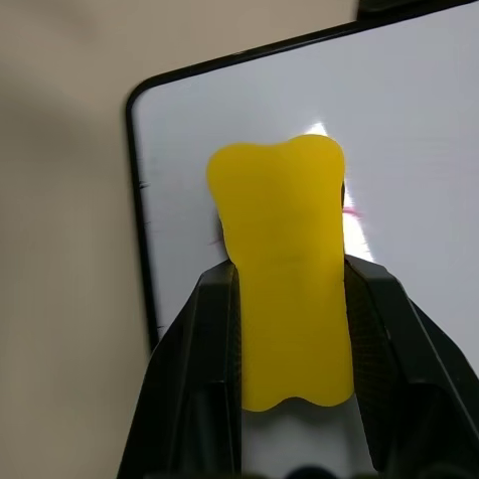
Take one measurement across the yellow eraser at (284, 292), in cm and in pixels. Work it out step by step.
Real size ≈ 6.1 cm
Edge pixels: (273, 144), (292, 397)
Apparent size = sqrt((292 - 273)^2 + (397 - 144)^2) = 254 px
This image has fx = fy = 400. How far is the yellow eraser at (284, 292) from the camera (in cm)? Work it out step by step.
Distance = focal length * real size / apparent size = 400 * 6.1 / 254 = 9.6 cm
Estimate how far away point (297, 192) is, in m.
0.097
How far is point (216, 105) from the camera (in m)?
0.138
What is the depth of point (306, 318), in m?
0.091
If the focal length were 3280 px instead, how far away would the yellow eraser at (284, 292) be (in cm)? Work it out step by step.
Distance = focal length * real size / apparent size = 3280 * 6.1 / 254 = 78.8 cm
